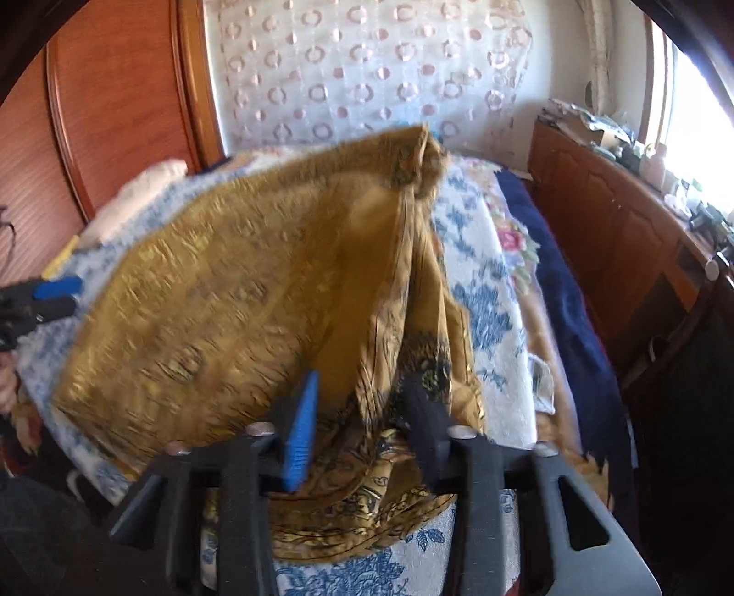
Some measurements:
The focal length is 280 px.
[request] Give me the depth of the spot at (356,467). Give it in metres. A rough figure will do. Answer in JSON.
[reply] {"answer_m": 0.09}
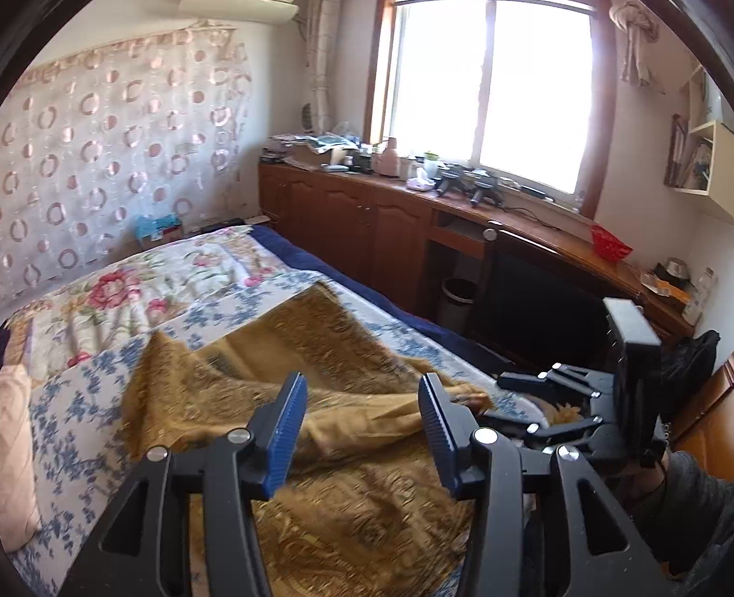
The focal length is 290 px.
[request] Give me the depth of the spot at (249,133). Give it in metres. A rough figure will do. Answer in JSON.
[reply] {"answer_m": 1.74}
